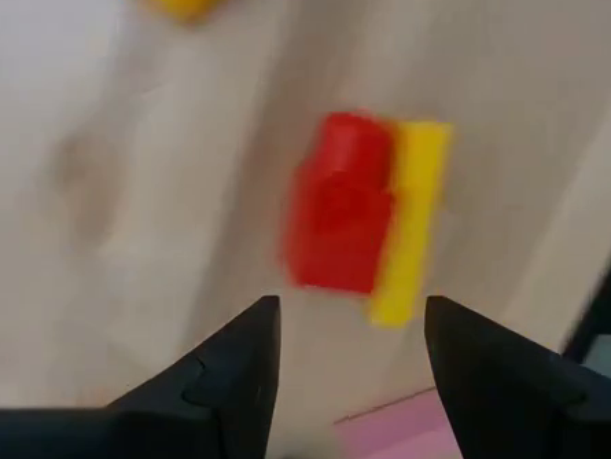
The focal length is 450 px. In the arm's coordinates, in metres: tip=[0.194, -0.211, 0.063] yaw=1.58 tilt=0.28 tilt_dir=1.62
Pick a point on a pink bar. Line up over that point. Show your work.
Pink bar: pixel (394, 430)
Spot straight below the gripper: (308, 265)
Gap right in the image ≈ 0.053 m
Gap up in the image ≈ -0.106 m
Image right, in the arm's axes = (cos(yaw), sin(yaw)) = (cos(1.58), sin(1.58)) = (-0.009, 1.000)
Image up, in the arm's axes = (-sin(yaw), cos(yaw)) = (-1.000, -0.009)
Move = gap right × image right + gap up × image up = 0.053 × (-0.009, 1.000) + (-0.106) × (-1.000, -0.009) = (0.106, 0.054) m
Goal = tip + move = (0.194, -0.211) + (0.106, 0.054) = (0.300, -0.157) m
Length of the move = √(0.106² + 0.054²) = 0.119 m
Lined up to begin with (within 0.02 m)? 0.119 ≥ 0.02, so no
